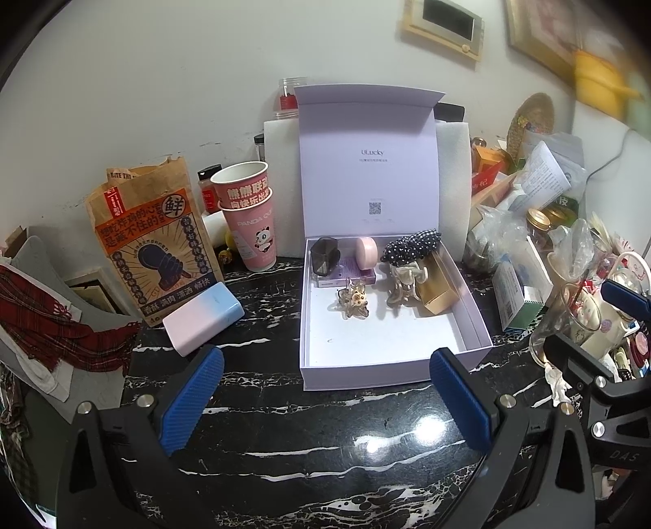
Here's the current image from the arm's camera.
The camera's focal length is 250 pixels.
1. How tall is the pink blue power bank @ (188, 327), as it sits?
Roughly 3.3 cm.
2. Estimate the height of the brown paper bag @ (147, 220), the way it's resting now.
Roughly 23.4 cm.
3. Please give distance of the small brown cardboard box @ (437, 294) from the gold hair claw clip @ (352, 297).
Roughly 11.8 cm.
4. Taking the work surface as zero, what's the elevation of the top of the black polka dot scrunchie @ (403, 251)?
Roughly 8.4 cm.
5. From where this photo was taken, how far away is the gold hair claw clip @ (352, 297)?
Roughly 33.9 cm.
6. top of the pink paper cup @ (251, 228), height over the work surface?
Roughly 12.5 cm.
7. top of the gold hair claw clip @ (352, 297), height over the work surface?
Roughly 3.7 cm.
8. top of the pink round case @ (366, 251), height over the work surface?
Roughly 7.0 cm.
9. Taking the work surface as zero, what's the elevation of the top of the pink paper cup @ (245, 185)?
Roughly 17.9 cm.
